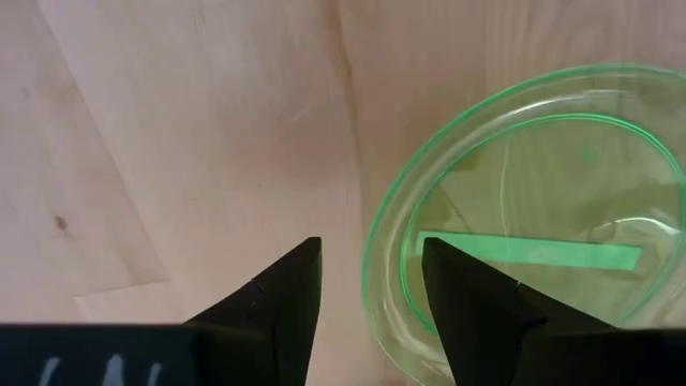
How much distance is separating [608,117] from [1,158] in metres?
0.229

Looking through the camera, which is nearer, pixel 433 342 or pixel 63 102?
pixel 63 102

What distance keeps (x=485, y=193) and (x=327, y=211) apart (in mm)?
64

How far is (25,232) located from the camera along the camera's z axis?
143mm

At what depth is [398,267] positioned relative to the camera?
152mm

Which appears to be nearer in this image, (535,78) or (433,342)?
(535,78)

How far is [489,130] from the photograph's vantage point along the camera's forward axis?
0.129m

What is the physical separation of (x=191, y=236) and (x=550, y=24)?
0.512ft

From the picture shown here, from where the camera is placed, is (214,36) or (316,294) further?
(214,36)

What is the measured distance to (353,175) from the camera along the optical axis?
136 mm

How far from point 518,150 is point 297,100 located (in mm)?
86

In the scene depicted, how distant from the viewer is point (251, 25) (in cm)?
11.5

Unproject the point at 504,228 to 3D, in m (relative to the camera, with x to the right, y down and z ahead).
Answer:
(0.067, 0.014, 0.146)

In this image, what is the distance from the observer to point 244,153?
13.2 centimetres

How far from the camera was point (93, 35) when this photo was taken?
0.378ft

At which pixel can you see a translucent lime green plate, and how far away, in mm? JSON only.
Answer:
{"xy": [536, 216], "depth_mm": 143}

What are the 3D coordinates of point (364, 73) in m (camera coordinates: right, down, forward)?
(0.007, -0.043, 0.121)

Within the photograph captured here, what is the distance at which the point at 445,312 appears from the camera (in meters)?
0.092
